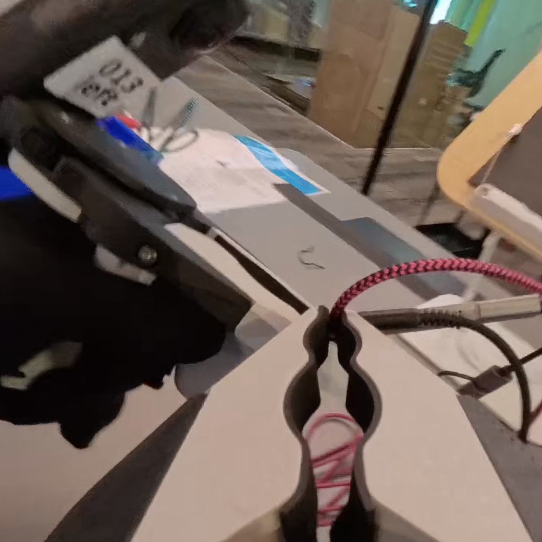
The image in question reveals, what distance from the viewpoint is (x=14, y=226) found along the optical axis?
17.0cm

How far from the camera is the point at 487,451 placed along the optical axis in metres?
0.070

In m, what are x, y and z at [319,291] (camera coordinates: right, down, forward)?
(0.067, 0.031, 0.525)

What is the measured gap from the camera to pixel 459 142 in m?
0.472

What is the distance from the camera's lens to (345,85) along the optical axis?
354.2 centimetres

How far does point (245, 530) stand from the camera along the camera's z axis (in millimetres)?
60

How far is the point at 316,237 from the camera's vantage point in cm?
64.2

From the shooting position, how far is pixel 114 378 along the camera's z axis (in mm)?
176

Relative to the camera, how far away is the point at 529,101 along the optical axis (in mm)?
455

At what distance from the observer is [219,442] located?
0.079m
